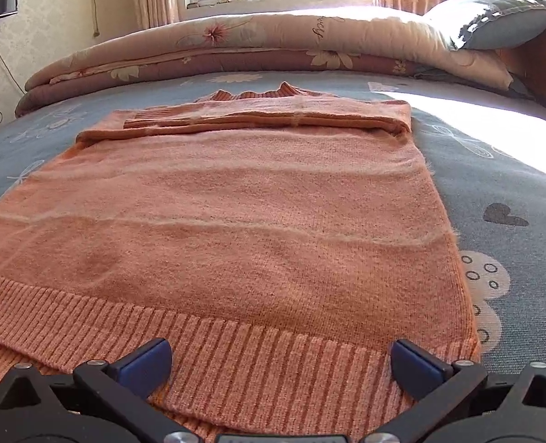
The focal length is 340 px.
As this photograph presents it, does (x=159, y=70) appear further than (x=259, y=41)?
Yes

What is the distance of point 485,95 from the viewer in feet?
2.411

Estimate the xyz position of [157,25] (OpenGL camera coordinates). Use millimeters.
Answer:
(-937, 1627, -2336)

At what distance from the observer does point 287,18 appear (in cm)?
91.6

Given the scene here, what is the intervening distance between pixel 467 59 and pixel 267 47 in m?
0.605

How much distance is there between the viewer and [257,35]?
0.949m

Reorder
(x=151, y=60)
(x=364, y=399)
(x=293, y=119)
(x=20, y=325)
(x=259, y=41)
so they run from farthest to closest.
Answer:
(x=151, y=60), (x=259, y=41), (x=293, y=119), (x=20, y=325), (x=364, y=399)

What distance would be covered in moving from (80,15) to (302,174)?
2810mm

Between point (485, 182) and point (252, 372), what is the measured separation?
280 mm

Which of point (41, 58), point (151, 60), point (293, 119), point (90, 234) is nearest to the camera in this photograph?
point (90, 234)

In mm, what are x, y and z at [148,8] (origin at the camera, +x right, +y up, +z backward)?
(-1007, 1773, -2263)

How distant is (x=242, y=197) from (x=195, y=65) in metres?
0.968

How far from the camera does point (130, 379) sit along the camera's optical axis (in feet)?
0.303

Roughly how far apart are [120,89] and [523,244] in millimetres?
1190

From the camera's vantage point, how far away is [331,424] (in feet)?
0.372

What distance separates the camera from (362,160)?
0.310m

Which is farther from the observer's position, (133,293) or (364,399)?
(133,293)

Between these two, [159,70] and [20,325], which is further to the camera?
[159,70]

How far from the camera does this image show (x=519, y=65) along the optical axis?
81.5 cm

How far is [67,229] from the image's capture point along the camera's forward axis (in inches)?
9.80

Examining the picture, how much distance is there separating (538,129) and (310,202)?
1.818ft

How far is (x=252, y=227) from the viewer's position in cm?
22.6

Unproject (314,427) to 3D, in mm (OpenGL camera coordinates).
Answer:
(16, -78, -113)
